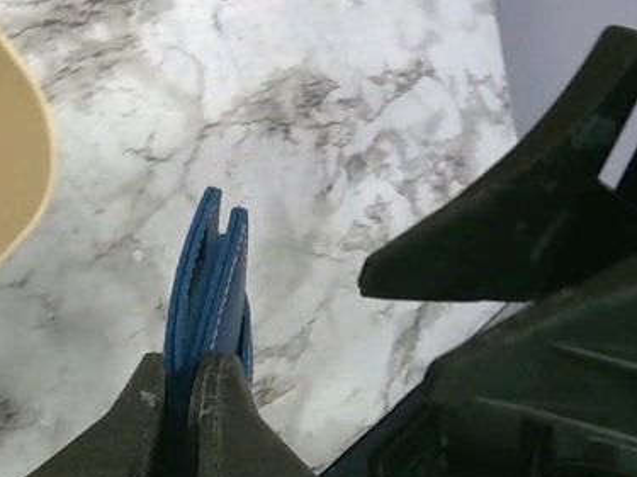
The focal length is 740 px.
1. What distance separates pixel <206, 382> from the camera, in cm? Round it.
Maybe 12 cm.
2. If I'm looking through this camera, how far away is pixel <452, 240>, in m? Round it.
About 0.26 m.
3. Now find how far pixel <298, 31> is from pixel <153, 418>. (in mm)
I get 360 mm.
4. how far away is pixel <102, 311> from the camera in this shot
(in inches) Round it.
Roughly 12 in.
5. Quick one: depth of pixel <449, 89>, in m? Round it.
I'd estimate 0.60 m.
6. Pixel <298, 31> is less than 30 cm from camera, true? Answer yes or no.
No
